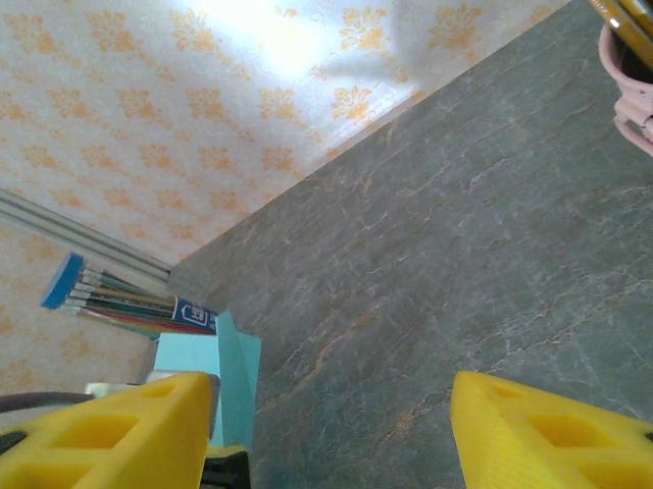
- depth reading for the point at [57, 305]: 43.5 cm
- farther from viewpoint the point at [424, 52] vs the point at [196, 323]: The point at [196, 323]
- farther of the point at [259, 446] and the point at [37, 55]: The point at [37, 55]
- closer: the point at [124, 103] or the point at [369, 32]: The point at [369, 32]
